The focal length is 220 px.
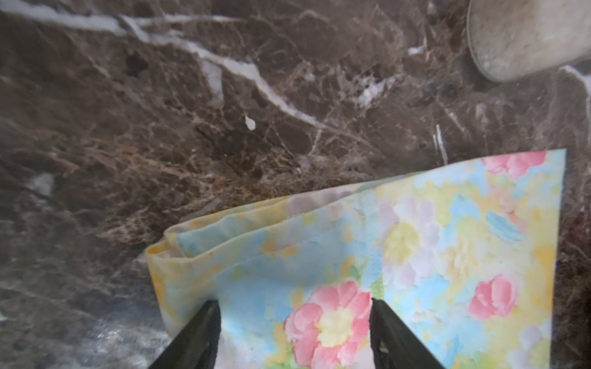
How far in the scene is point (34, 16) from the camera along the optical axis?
0.266ft

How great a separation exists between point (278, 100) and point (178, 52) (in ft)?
0.151

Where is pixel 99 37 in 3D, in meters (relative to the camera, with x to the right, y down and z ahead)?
(-0.077, -0.054, 0.087)

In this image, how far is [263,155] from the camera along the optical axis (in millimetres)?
109

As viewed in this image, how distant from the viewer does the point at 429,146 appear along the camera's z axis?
0.138 m

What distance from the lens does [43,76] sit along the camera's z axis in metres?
0.083

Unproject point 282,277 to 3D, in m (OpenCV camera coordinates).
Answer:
(-0.006, 0.041, 0.102)

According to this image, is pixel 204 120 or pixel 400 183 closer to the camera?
pixel 204 120

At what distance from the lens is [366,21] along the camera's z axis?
12.0 centimetres

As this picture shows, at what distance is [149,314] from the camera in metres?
0.098

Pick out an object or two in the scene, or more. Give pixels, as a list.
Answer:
- clear jar [528, 33]

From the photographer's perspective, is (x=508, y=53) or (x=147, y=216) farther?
(x=508, y=53)

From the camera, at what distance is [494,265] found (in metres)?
0.145

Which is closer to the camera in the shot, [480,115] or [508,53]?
[508,53]

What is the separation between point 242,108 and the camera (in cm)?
10.4

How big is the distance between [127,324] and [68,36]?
11.2 cm

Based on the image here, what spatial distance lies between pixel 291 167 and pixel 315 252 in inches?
1.62
